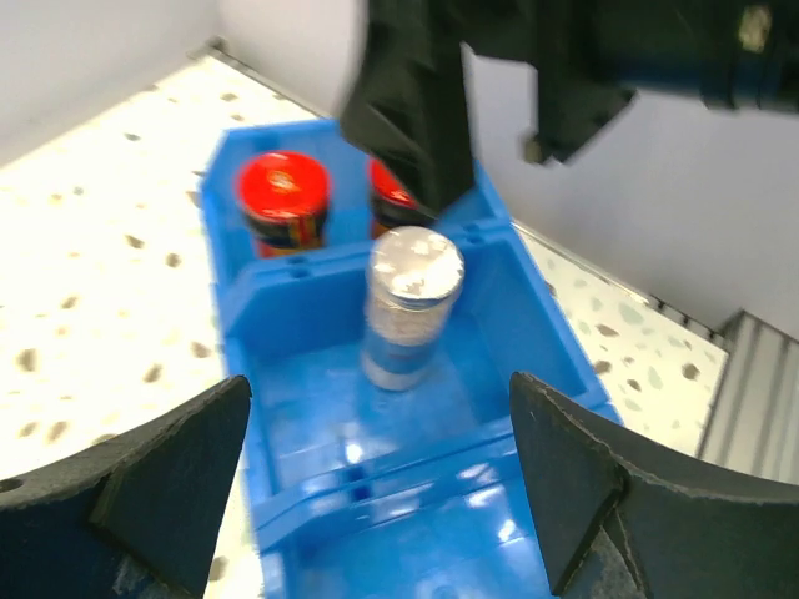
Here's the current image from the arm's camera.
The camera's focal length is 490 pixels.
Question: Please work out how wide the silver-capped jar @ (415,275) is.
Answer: 0.054 m

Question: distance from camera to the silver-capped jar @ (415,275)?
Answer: 0.300 m

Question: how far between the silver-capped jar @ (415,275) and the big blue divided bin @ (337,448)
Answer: 0.169 m

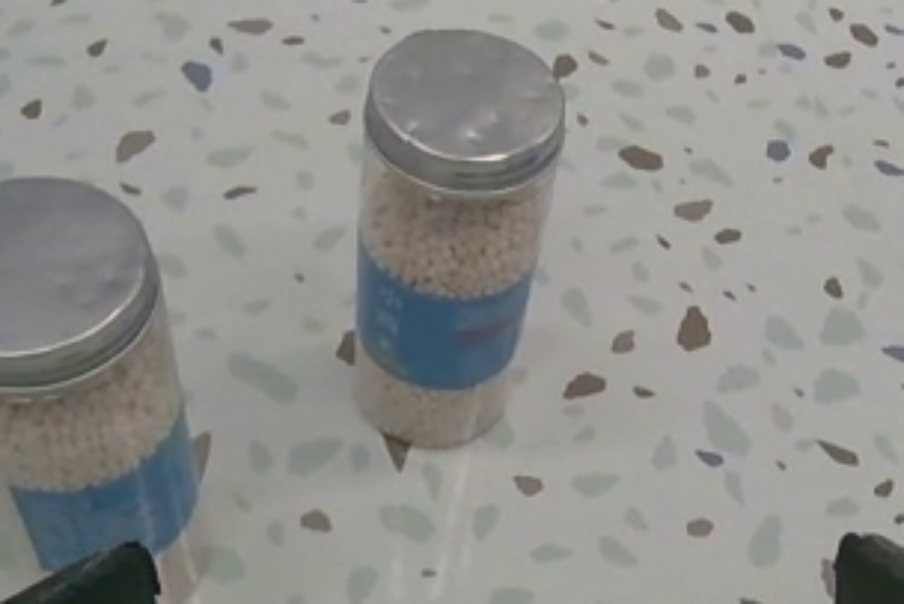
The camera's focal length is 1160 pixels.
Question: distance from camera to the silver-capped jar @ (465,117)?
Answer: 0.327 m

